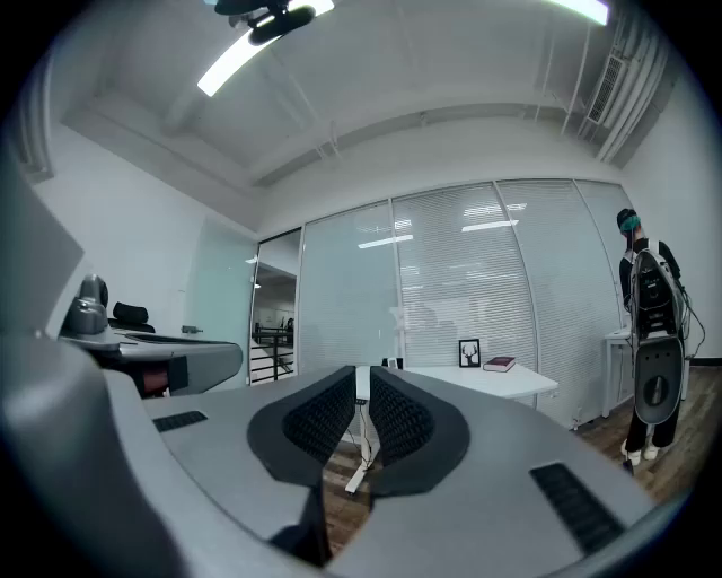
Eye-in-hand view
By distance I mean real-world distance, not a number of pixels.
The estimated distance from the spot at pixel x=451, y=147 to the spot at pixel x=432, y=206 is 0.9 m.
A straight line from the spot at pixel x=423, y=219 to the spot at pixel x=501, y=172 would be 1.1 m long.
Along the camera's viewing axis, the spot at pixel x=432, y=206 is 1.5 m out.
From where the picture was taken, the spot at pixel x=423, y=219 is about 1.5 m away.
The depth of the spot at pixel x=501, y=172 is 1.3 m.
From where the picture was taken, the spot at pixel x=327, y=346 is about 1.6 m away.
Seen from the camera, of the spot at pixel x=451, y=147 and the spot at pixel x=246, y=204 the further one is the spot at pixel x=246, y=204.
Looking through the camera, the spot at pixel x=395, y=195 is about 1.7 m away.
